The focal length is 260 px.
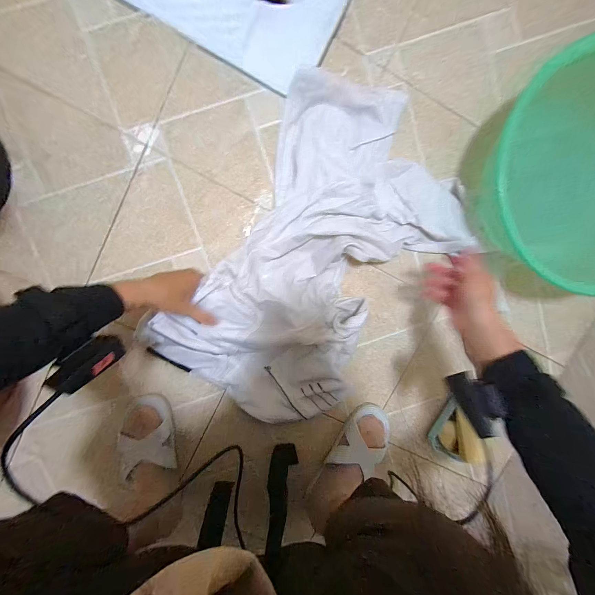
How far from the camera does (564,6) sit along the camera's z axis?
1.534ft

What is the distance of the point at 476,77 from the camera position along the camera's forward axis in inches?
17.65

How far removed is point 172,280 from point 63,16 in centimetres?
43.8

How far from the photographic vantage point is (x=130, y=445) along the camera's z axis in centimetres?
46.5

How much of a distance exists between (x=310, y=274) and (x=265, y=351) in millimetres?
160

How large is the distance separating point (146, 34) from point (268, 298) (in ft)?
1.50

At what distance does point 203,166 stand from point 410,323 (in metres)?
0.47

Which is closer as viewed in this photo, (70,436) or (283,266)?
(283,266)

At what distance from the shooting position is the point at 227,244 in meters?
0.46

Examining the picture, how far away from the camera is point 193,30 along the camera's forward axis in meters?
0.41

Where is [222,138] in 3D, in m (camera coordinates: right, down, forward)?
(-0.127, -0.269, 0.441)

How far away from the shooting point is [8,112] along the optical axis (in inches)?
16.19

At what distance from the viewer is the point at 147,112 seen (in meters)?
0.42

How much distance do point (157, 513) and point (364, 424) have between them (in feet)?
1.22

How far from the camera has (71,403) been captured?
475mm

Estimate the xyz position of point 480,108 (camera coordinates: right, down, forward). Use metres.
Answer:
(0.323, -0.333, 0.459)

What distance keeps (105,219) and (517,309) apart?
0.77 meters

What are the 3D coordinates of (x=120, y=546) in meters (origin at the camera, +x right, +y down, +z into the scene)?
(-0.216, 0.304, 0.318)

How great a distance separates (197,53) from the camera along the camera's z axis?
41.9cm

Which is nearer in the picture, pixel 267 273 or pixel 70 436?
pixel 267 273
